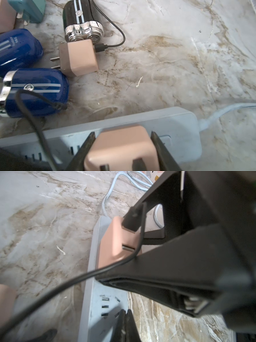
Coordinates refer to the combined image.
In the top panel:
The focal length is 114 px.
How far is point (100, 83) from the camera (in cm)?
16.4
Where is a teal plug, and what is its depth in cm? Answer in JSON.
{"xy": [28, 0], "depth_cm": 16.5}
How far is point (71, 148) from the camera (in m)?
0.104
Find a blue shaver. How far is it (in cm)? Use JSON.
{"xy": [34, 104], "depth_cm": 12.6}
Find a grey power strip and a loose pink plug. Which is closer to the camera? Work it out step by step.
Grey power strip: pixel (174, 124), depth ≈ 10.7 cm
Loose pink plug: pixel (78, 58), depth ≈ 14.8 cm
Comparison: 10.7 < 14.8
Answer: grey power strip
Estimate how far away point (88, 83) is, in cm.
16.4
